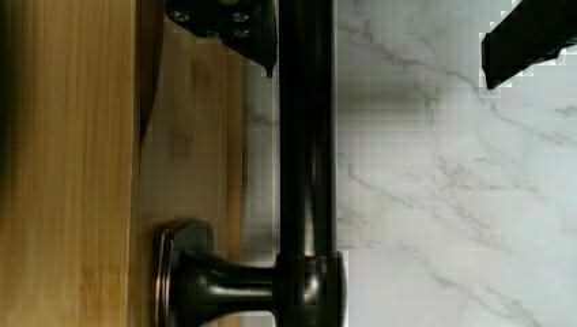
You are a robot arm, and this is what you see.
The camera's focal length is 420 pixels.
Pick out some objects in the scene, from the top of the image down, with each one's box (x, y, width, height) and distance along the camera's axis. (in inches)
dark bronze handle: [155, 0, 191, 327]; 5.8 in
wooden drawer: [0, 0, 242, 327]; 4.8 in

